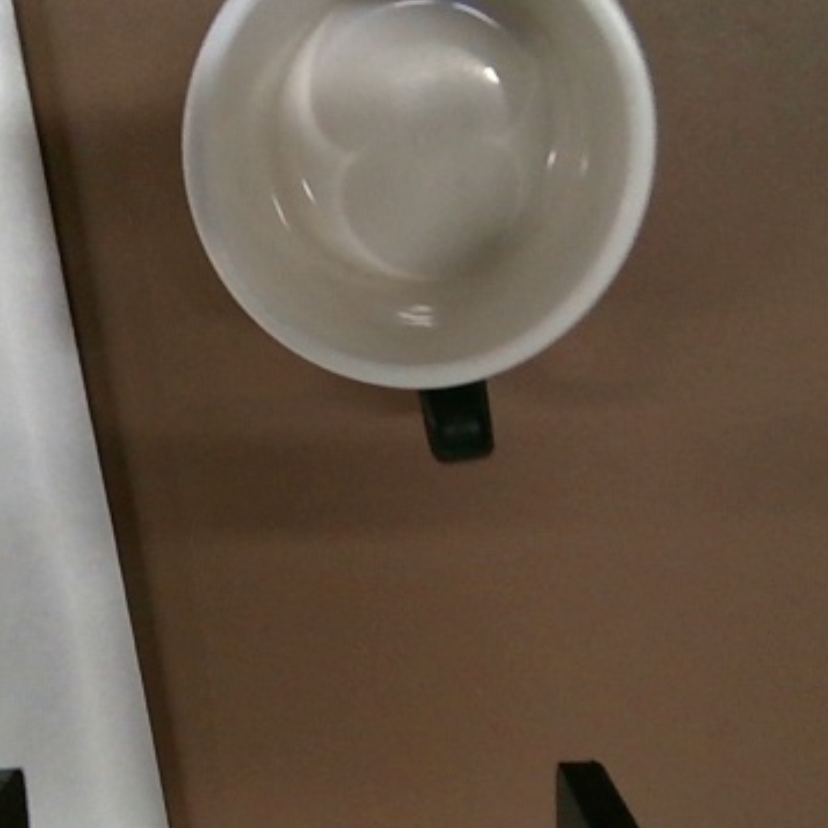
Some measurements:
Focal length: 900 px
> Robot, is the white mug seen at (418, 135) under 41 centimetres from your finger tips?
Yes.
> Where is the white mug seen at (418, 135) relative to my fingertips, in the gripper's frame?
Right by 3.1 centimetres, up by 13.9 centimetres, forward by 11.1 centimetres.
